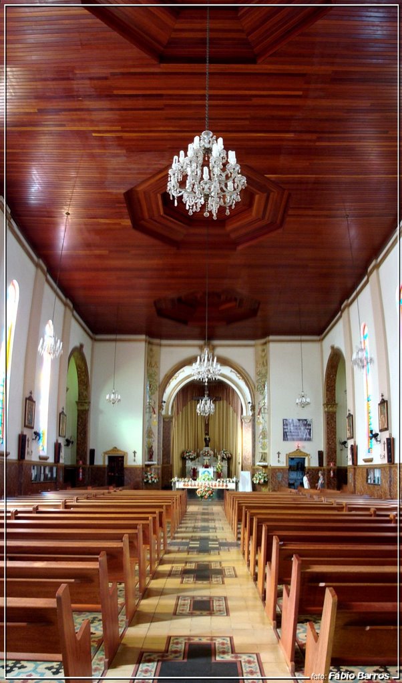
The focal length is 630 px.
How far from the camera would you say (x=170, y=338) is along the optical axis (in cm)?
2533

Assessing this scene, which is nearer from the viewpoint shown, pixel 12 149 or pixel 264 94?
pixel 264 94

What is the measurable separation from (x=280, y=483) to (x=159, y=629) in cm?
1840

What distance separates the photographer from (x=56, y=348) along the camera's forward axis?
14.4 metres

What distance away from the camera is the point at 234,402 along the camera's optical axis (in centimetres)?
3284

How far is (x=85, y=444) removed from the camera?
2320 centimetres

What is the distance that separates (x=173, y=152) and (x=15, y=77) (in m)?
3.03

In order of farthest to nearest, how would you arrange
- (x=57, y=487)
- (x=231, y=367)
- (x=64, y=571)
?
(x=231, y=367) > (x=57, y=487) > (x=64, y=571)

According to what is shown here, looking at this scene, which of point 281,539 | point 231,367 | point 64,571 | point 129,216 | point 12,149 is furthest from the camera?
point 231,367

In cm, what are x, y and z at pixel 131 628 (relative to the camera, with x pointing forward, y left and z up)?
(507, 56, -231)

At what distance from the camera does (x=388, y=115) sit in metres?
9.76

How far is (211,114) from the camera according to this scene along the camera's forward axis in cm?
980

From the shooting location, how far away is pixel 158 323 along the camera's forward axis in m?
22.8

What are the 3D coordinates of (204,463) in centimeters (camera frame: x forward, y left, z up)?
(3175, -15, -617)

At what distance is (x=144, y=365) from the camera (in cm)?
2412

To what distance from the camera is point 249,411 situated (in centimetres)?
2580

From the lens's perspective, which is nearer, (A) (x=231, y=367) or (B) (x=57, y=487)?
(B) (x=57, y=487)

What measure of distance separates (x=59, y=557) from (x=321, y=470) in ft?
62.8

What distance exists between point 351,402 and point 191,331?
7382 millimetres

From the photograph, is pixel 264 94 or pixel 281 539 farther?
pixel 264 94

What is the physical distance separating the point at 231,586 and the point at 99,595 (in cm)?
321

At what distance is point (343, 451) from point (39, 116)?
17.6 meters

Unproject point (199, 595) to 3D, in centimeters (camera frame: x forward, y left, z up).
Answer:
(639, 2, -258)
